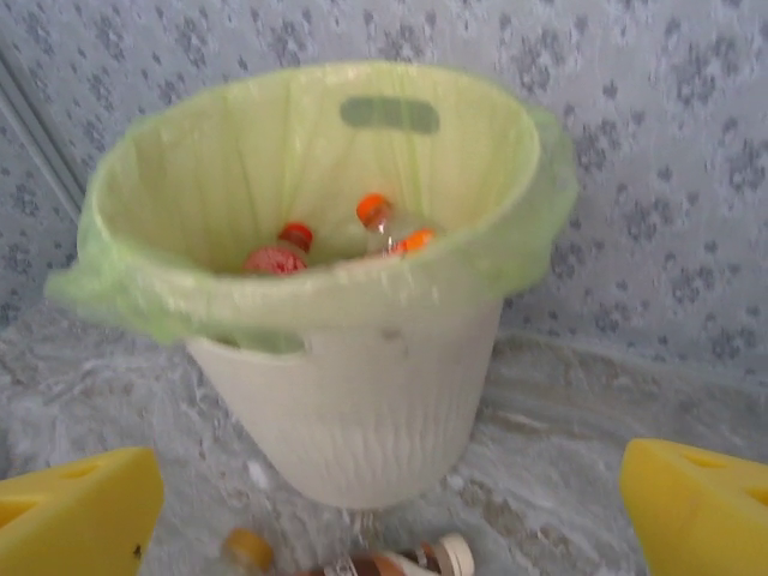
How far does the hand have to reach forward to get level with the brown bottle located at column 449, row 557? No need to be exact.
6 in
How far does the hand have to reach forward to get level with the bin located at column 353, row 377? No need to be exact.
5 in
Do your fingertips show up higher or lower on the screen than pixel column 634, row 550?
higher
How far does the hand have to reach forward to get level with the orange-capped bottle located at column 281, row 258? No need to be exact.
11 in
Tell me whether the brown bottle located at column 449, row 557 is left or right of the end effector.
right
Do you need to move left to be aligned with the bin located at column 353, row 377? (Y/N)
Y
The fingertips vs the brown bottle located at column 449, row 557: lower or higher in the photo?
higher
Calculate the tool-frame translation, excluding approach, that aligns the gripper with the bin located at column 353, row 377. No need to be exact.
left 1 in, then down 3 in
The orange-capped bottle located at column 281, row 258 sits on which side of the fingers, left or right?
left
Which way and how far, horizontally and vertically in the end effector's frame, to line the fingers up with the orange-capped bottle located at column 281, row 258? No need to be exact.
left 3 in, then down 3 in
